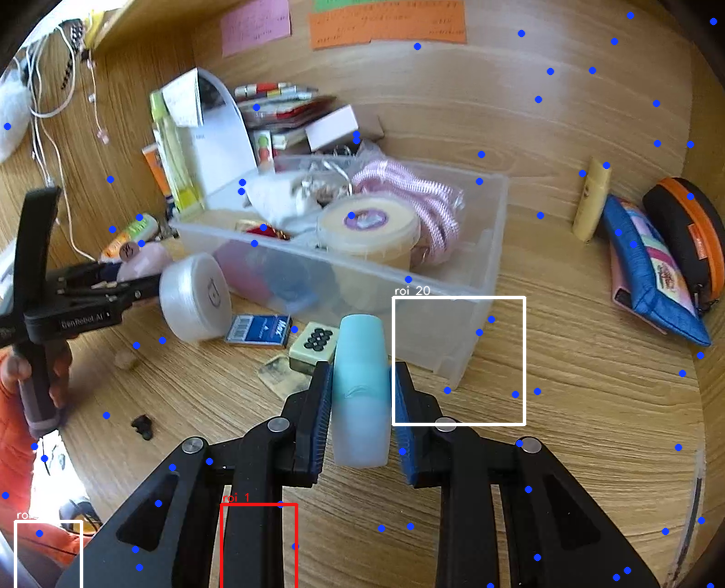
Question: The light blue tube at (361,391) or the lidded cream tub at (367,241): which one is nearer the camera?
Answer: light blue tube

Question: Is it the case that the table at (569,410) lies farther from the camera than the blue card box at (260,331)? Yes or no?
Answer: No

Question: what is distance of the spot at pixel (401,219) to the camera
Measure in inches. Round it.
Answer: 7

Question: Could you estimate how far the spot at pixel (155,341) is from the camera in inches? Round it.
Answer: 8

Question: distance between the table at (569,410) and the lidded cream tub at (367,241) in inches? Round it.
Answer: 7

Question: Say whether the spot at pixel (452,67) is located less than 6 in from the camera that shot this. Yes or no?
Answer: No

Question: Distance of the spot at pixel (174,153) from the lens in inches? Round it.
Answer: 12

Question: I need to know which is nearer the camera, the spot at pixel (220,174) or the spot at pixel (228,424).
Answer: spot at pixel (228,424)

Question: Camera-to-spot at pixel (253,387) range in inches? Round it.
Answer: 7

